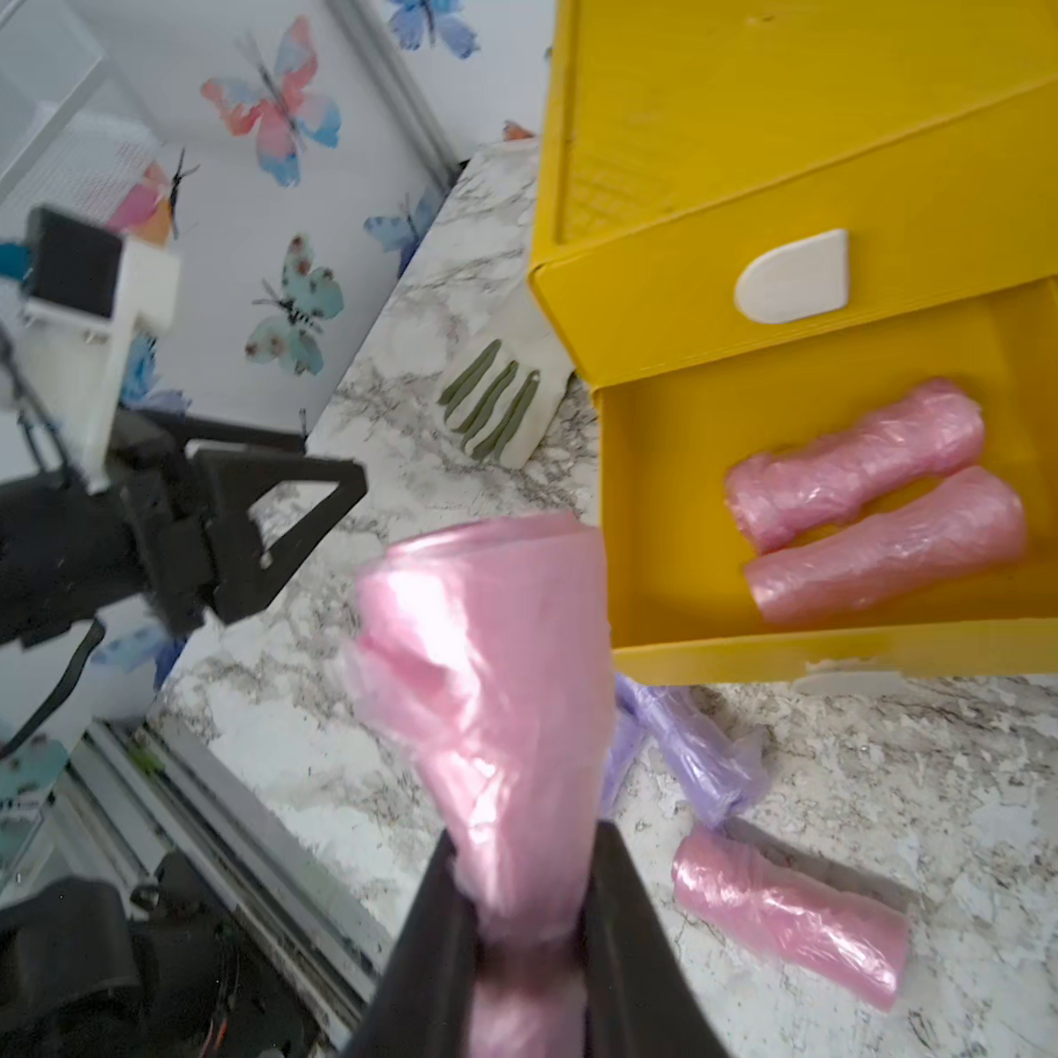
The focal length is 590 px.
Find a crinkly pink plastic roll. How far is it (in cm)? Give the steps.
Location: (959, 531)
Endpoints: (875, 515), (900, 594)
Size in pixels = √((900 − 875)² + (594 − 515)²) = 83 px
Physical size ≈ 3.2 cm
Depth = focal length × physical size ÷ size in pixels = 590 × 3.2 ÷ 83 = 22.7 cm
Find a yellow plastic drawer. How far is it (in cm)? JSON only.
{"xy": [671, 457], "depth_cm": 32.2}
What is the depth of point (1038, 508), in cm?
24.5
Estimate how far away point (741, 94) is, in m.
0.223
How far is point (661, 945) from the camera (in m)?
0.067
